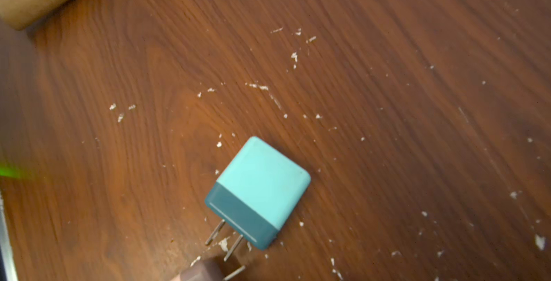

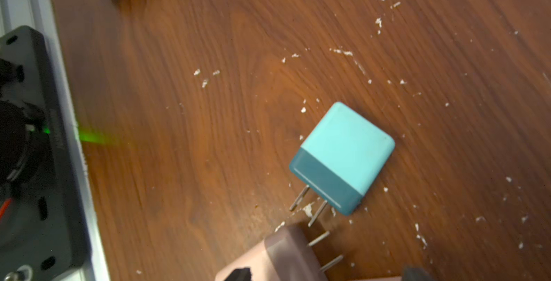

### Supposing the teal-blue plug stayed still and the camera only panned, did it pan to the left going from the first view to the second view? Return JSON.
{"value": "yes"}

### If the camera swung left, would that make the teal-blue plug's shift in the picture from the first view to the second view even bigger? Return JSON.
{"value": "yes"}

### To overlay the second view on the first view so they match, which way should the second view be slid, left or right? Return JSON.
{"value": "left"}

